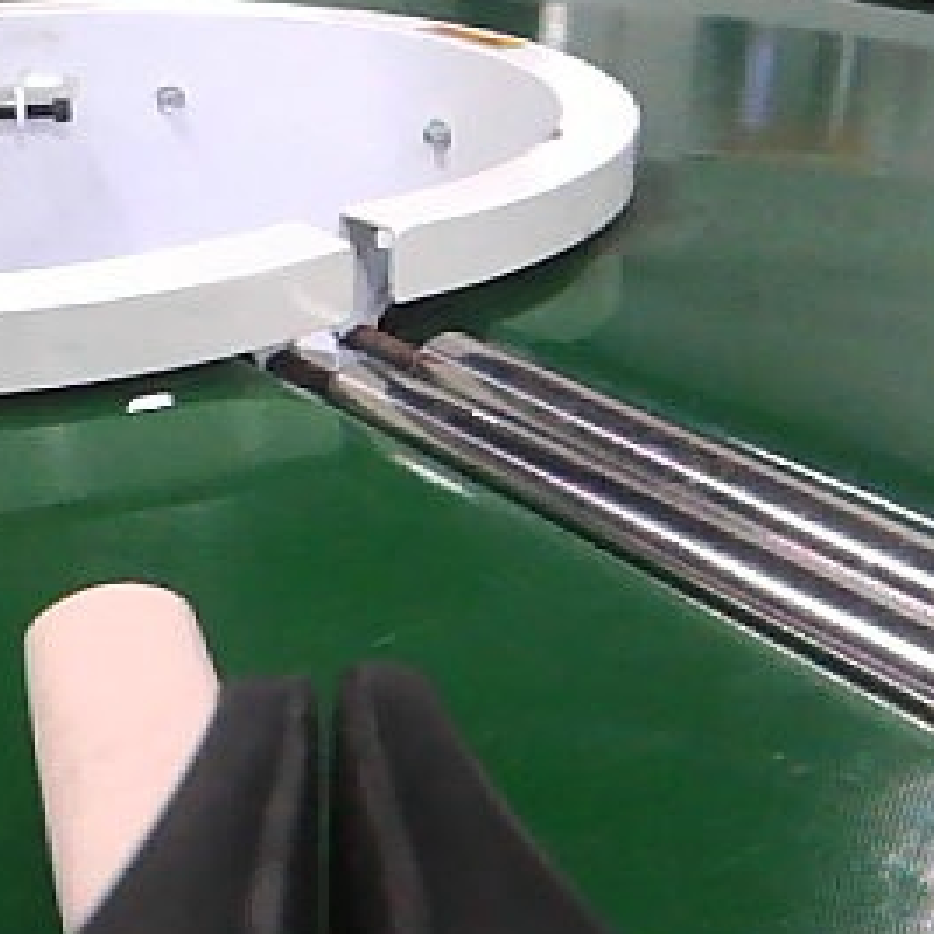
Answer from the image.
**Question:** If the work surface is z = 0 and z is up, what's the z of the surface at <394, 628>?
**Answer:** 0.000 m.

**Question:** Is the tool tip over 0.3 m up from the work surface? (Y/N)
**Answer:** N.

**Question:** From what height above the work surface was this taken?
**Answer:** 0.250 m.

